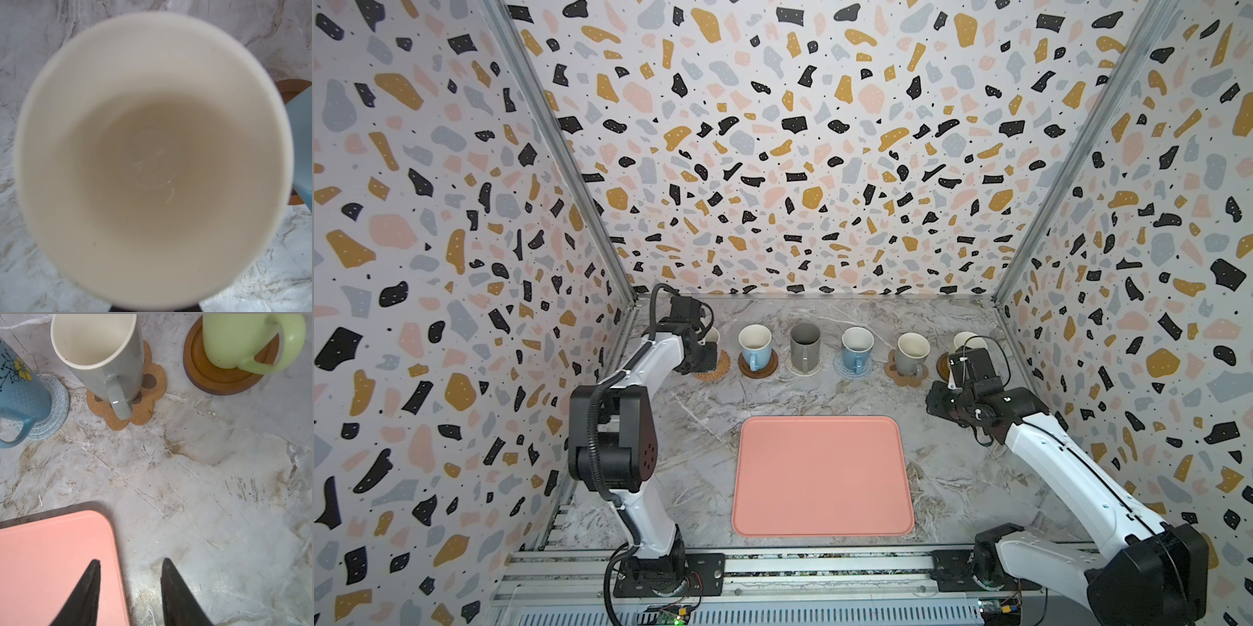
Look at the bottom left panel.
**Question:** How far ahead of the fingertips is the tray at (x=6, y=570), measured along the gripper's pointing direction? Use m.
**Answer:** 0.117 meters

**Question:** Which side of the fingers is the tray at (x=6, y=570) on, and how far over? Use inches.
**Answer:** Left 7.6 inches

